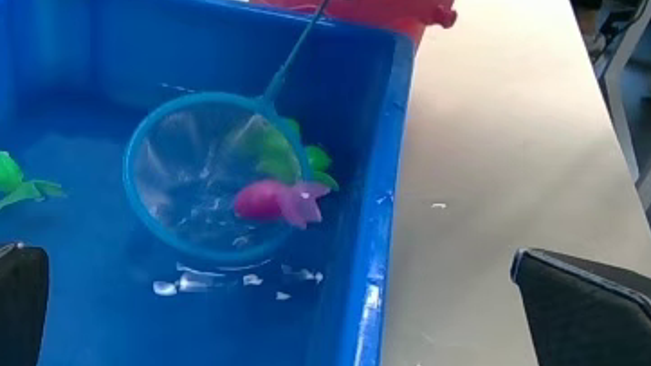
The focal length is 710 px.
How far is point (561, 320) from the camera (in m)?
0.09
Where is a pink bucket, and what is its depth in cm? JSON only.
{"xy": [394, 9], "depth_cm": 30.5}
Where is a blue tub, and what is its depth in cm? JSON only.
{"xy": [44, 69], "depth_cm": 35.1}
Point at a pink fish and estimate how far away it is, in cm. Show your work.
Position in the image: (269, 199)
Endpoints: (235, 199), (318, 206)
Size in pixels = √((318 − 235)² + (206 − 199)²) = 83 px
Actual size ≈ 3.4 cm
Distance = focal length × actual size ÷ size in pixels = 710 × 3.4 ÷ 83 = 29.1 cm
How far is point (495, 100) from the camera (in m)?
0.47
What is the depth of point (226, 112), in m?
0.29
